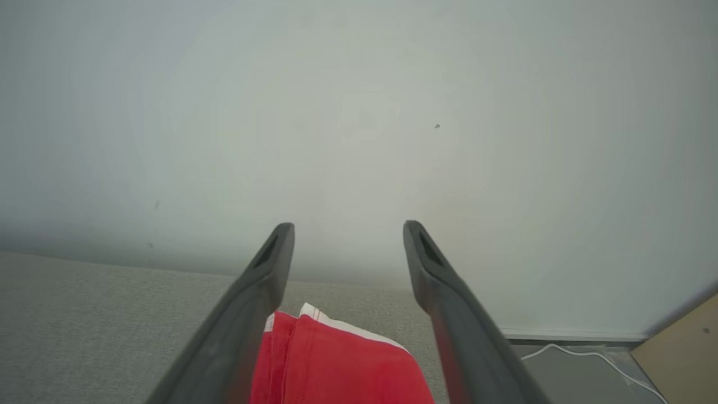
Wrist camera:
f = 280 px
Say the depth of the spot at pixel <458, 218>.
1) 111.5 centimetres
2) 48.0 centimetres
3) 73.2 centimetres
2
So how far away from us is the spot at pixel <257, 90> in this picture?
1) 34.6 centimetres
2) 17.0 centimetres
1
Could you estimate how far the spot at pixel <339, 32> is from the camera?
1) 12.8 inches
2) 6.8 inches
1
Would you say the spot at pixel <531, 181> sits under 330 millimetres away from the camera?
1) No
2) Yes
1
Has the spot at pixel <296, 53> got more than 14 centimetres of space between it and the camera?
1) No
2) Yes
2
